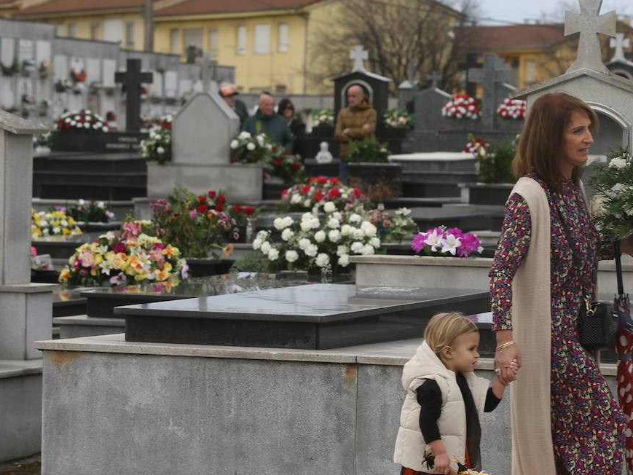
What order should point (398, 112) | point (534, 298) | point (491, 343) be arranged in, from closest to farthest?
point (534, 298), point (491, 343), point (398, 112)

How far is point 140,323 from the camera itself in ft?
28.8

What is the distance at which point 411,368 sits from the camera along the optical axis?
19.1 ft

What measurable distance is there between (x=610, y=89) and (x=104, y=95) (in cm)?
5266

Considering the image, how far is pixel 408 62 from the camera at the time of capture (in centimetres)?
7241

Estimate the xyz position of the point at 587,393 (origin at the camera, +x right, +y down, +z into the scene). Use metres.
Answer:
(1.07, 0.62, 5.90)

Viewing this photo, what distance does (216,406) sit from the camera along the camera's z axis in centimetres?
847

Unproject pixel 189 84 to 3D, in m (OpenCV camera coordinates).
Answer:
(-5.58, -6.76, 67.09)

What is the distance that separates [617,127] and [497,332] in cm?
680

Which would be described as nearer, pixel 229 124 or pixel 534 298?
pixel 534 298

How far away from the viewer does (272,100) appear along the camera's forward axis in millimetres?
22894

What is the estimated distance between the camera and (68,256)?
16068mm

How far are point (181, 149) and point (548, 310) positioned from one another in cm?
1688

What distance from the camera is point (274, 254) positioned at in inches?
511

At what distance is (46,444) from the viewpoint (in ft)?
29.4

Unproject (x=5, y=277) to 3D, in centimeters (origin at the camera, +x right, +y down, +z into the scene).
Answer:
(-223, 29, 1096)

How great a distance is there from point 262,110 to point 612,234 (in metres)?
16.3

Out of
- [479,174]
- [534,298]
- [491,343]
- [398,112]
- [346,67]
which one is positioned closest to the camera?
[534,298]

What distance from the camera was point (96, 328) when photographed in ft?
37.3

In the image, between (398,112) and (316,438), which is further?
(398,112)

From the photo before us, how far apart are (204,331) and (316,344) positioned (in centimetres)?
69

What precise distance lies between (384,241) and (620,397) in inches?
289

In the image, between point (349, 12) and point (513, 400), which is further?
point (349, 12)
